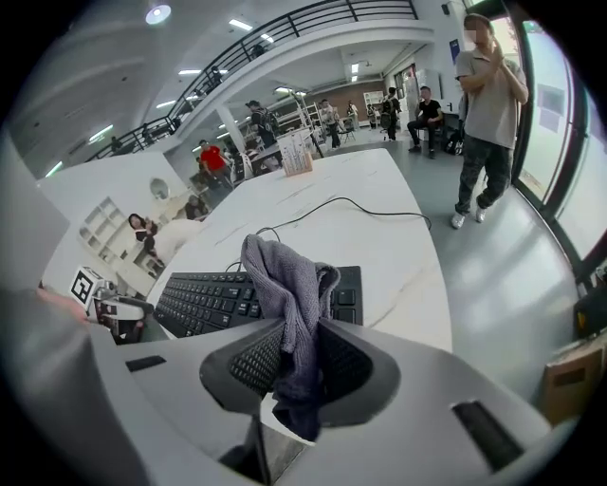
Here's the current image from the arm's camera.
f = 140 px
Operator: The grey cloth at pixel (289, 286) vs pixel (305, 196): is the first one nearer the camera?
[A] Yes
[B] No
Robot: A
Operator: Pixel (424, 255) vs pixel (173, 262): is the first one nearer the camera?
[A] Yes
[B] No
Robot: A
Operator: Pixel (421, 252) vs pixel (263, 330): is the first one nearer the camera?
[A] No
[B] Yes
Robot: A
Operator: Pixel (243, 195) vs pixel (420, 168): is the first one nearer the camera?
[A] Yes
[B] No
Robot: A
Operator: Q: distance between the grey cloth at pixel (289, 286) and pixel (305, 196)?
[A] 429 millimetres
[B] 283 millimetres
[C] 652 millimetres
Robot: B
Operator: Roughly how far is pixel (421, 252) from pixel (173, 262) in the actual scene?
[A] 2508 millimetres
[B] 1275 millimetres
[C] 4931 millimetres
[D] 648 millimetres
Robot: D
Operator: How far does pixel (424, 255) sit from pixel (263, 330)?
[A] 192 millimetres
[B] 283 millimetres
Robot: A
